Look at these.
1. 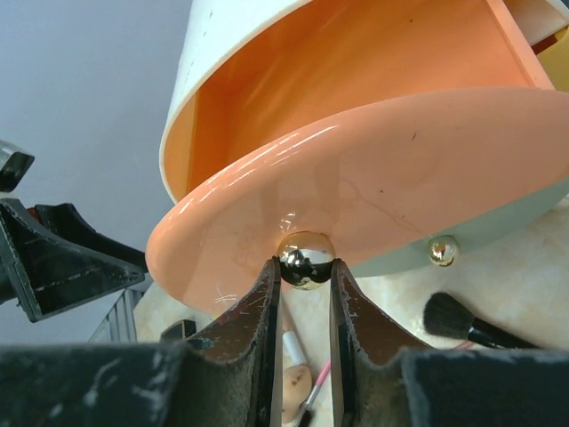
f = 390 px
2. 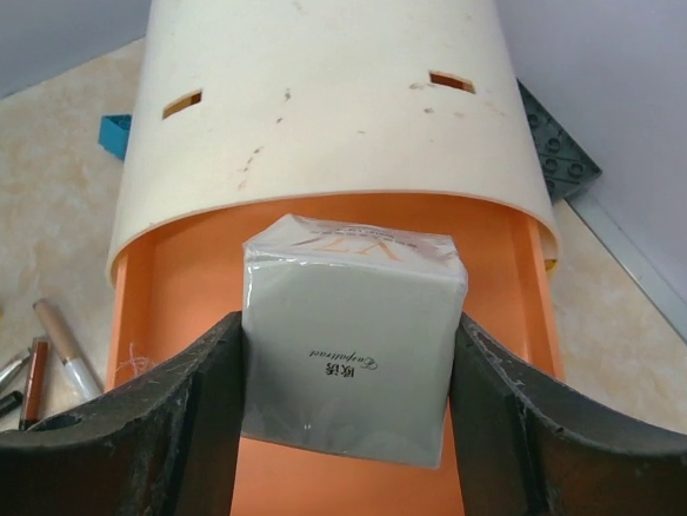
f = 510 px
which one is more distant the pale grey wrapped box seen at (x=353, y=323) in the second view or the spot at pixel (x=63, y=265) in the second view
the spot at pixel (x=63, y=265) in the second view
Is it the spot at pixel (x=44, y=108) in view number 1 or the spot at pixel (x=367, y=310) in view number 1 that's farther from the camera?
the spot at pixel (x=44, y=108) in view number 1
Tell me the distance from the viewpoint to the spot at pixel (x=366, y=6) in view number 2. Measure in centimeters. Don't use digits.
twenty-two centimetres
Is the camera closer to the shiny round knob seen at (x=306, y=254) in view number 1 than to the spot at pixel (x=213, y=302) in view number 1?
yes
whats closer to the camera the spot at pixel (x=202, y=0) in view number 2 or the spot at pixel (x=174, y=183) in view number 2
the spot at pixel (x=174, y=183) in view number 2
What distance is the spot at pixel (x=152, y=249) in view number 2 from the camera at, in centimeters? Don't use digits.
twenty-six centimetres
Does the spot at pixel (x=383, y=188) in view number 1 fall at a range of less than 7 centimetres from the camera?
no
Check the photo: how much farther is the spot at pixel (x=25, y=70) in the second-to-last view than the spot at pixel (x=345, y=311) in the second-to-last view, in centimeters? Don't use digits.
forty-two centimetres
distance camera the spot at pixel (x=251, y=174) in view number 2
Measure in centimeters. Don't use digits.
nineteen centimetres
